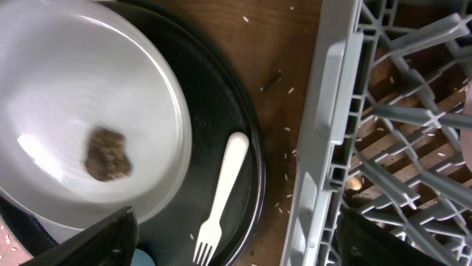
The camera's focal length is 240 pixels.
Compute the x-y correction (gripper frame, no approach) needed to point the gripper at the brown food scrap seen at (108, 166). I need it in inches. Left: 5.6 inches and down: 2.9 inches.
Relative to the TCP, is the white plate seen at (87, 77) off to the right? No.
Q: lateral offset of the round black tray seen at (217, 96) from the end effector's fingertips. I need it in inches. Left: 0.7 inches.
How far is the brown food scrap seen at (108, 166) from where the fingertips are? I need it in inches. Approx. 8.8 inches.
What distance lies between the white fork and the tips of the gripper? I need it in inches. Approx. 6.2 inches.
